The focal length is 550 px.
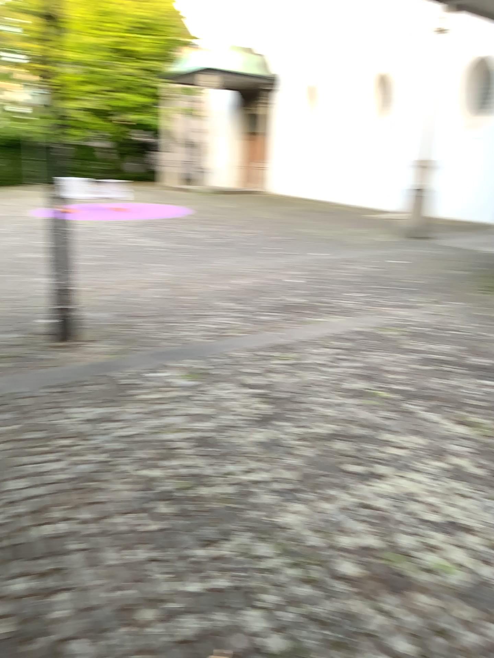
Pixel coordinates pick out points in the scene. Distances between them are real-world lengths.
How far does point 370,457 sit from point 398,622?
43.2 inches

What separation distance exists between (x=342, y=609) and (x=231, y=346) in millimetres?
2815

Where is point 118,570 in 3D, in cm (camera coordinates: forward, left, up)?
(202, 48, -90)

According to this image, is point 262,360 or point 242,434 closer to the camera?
point 242,434

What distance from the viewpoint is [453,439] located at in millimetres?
3043

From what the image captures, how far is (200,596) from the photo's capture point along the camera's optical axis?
190 centimetres

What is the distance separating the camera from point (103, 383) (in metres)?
3.77

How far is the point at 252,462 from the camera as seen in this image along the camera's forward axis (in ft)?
9.15

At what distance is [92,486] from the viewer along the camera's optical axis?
8.39ft

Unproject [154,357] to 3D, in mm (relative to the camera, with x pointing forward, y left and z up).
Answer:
(4266, 729, -235)

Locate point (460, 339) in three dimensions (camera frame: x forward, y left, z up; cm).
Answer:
(474, -184, -11)

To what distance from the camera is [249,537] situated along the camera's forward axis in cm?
221

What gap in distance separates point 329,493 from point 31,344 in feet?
10.1

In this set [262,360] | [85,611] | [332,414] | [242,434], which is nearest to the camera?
[85,611]

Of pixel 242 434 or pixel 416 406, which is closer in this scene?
pixel 242 434

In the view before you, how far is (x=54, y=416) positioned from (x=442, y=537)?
2219mm

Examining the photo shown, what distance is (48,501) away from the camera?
95.7 inches

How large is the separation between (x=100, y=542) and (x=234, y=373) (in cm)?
195

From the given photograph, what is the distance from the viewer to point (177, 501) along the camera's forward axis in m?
2.45

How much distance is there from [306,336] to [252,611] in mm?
3100

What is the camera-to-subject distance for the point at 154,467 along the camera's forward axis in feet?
8.93

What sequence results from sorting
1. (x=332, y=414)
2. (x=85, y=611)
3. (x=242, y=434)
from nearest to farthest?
(x=85, y=611) < (x=242, y=434) < (x=332, y=414)

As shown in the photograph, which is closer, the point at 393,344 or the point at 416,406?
the point at 416,406
